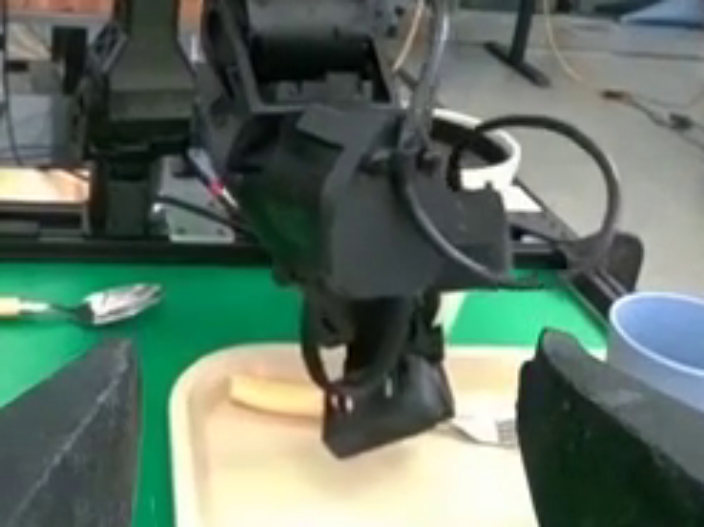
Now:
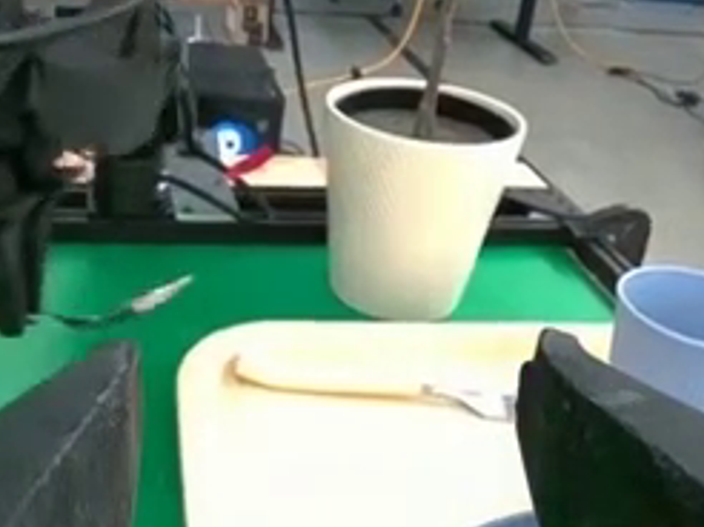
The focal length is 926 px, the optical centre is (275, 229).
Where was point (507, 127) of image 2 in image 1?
[501, 151]
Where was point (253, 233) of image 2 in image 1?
[247, 255]
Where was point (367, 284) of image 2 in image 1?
hidden
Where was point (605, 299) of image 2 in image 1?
[597, 324]
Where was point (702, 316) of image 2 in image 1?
[694, 343]
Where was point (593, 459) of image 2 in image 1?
on the gripper
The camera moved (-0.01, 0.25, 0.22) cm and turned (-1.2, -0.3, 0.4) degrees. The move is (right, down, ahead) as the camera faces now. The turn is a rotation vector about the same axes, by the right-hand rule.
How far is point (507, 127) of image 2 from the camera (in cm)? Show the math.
Match in image 1: (501, 151)
Lens distortion: small
Without the rotation = (501, 151) rotated by (1.2, 0.3, -0.4) degrees = (506, 130)
Parallax in y = 130 − 127 = 3 px, too small to triangulate
Depth ≈ 59.3 cm
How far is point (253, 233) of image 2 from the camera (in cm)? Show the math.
Match in image 1: (247, 255)
Lens distortion: small
Without the rotation = (247, 255) rotated by (1.2, 0.3, -0.4) degrees = (252, 236)
Parallax in y = 236 − 233 = 3 px, too small to triangulate
Depth ≈ 69.1 cm
